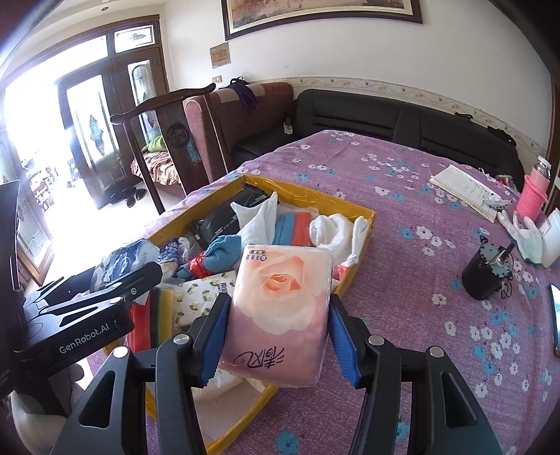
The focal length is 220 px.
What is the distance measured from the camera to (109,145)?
200.3 cm

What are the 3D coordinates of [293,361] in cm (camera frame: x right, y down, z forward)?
(0.8, 5.7, 9.1)

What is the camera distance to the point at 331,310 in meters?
0.103

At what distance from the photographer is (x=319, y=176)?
0.394 meters

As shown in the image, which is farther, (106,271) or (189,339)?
(106,271)

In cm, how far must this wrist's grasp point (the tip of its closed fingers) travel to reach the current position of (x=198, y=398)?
11.1

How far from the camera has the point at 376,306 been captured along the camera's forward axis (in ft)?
0.673

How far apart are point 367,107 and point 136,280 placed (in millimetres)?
1629

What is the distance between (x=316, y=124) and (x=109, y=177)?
2.690 metres

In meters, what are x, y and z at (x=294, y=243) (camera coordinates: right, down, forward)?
(0.022, 0.002, 0.255)

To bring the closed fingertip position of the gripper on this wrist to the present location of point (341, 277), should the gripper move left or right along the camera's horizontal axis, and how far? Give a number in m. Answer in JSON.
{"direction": "right", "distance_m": 0.058}

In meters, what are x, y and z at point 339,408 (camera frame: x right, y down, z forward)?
(0.052, 0.140, 0.134)

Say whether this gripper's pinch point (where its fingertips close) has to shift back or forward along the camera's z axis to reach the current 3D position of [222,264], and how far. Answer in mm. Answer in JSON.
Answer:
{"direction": "forward", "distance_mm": 95}

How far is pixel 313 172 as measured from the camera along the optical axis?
41.0 centimetres

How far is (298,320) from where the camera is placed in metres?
0.100

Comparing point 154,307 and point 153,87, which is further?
point 153,87

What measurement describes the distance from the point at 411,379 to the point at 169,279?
23.0cm

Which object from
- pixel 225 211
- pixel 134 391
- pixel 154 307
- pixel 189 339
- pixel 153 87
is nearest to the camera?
pixel 134 391

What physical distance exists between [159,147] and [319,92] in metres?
1.758

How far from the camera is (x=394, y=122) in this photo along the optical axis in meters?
1.130

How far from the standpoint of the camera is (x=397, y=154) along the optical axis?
511 mm

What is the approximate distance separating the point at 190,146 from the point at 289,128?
3.297 ft

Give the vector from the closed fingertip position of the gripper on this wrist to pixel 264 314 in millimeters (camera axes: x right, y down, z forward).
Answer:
(-7, 0, -26)

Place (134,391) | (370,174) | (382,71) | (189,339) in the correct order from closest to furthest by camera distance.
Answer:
(134,391) → (189,339) → (370,174) → (382,71)

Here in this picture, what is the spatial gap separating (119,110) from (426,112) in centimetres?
332.7

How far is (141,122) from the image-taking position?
2.235 metres

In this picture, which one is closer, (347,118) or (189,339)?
(189,339)
